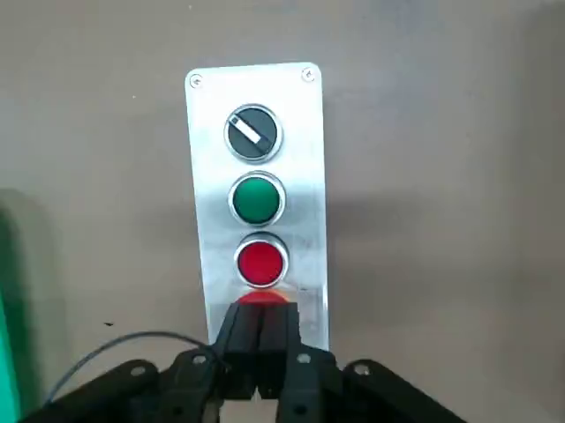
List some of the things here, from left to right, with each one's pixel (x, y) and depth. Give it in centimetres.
1. metal control panel: [256, 132]; 16.5 cm
2. green plastic object: [256, 200]; 17.5 cm

